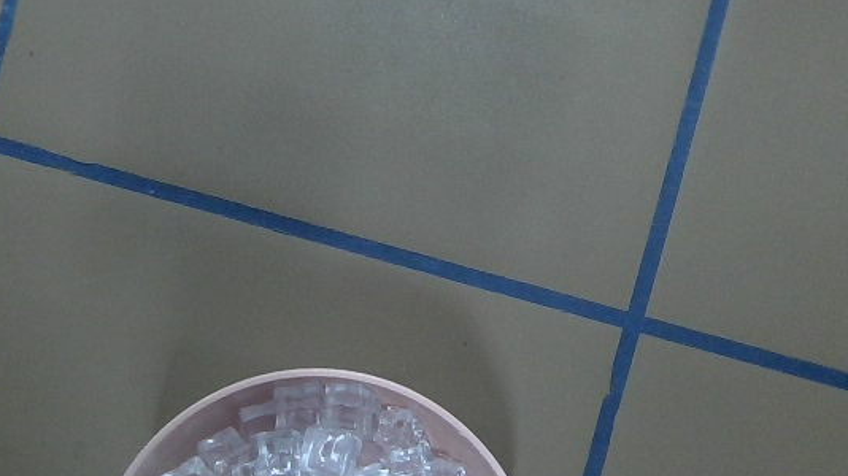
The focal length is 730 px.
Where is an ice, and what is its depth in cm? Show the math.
Position in the image: (331, 452)
Edges: (303, 450), (356, 457)
Apparent size = √((356 - 303)² + (457 - 450)²) = 53 px
Real size ≈ 2.7 cm
Depth = focal length × real size / apparent size = 730 × 2.7 / 53 = 37.2 cm
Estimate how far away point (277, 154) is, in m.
0.43
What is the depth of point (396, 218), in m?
0.43
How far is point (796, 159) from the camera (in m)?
0.43
